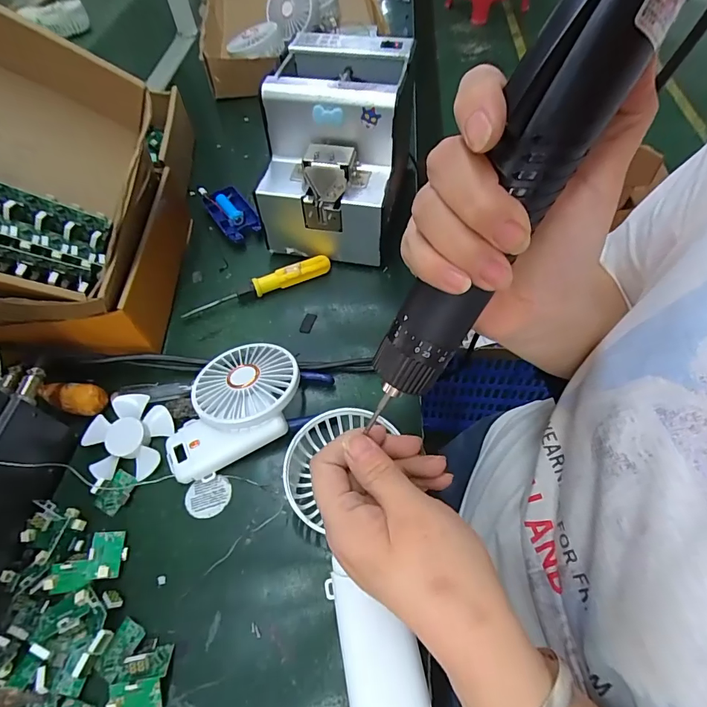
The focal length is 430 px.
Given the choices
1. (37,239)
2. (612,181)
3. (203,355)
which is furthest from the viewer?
(203,355)

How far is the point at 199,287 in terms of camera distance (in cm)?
44.8

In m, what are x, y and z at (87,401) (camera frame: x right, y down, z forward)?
(-0.221, 0.040, 0.358)

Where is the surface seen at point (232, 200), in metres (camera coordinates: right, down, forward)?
(-0.146, -0.185, 0.520)

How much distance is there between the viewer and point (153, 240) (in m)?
0.475

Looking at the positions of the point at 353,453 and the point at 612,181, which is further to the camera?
the point at 353,453

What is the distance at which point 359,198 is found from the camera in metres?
0.397

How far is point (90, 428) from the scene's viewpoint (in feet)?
1.166

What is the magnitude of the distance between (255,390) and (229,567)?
0.421ft

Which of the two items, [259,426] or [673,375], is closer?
[673,375]

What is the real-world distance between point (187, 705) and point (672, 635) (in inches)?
10.51

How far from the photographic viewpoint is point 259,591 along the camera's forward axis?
0.958ft

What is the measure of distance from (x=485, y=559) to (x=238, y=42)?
30.72 inches

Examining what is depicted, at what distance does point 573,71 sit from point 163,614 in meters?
0.371

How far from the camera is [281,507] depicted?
322 millimetres

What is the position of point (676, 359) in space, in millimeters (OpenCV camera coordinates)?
(161, 3, 214)

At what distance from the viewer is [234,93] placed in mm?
659

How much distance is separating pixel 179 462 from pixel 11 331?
18.0 centimetres

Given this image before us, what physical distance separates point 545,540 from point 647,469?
11.5cm

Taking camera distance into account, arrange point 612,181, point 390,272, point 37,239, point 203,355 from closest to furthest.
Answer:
point 612,181, point 37,239, point 203,355, point 390,272

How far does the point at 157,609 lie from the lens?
0.952 feet

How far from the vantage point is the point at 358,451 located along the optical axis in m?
0.238

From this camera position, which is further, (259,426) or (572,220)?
(259,426)
